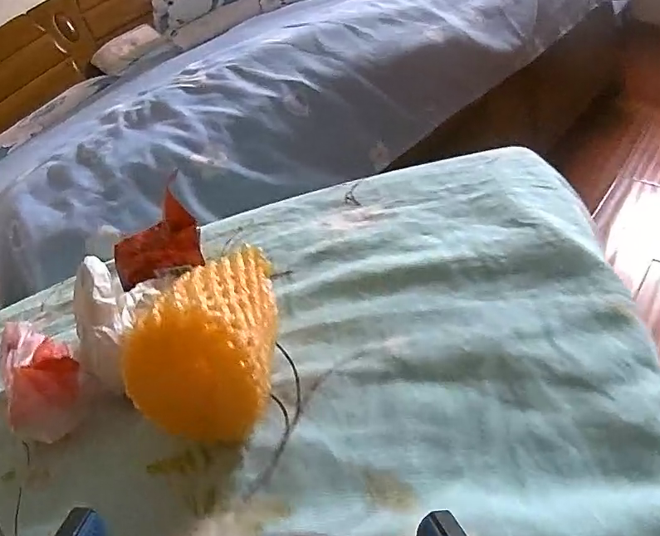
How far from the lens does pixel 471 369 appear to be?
0.614ft

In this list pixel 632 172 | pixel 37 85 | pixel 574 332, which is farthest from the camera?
pixel 37 85

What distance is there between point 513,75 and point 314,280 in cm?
88.3

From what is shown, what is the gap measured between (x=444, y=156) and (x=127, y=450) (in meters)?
0.741

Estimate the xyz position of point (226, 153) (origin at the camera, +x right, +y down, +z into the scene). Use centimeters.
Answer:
(-11.4, -13.4, 57.1)

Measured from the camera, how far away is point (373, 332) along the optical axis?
22.2cm

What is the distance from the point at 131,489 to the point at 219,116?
1.561 ft

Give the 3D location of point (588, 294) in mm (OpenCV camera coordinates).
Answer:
(108, 6, 194)

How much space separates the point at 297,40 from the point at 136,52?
1892 mm

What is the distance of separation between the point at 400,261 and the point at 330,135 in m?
0.436

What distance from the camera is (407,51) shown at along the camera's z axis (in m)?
0.720

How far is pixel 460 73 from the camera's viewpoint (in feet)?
2.644

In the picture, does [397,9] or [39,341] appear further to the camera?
[397,9]

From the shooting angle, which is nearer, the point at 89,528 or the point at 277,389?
the point at 89,528

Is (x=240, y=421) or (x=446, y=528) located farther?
(x=240, y=421)

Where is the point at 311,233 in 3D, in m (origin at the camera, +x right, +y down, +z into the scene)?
(-0.011, -0.021, 0.308)

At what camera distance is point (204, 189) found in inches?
21.71

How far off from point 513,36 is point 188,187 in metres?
0.740

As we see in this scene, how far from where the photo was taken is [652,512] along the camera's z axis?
0.382 feet

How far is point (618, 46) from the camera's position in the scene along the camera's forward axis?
138.6cm

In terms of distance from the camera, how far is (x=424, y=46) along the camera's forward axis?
742 millimetres

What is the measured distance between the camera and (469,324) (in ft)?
0.671

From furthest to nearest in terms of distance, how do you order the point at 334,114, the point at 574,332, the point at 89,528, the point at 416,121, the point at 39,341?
the point at 416,121
the point at 334,114
the point at 39,341
the point at 574,332
the point at 89,528
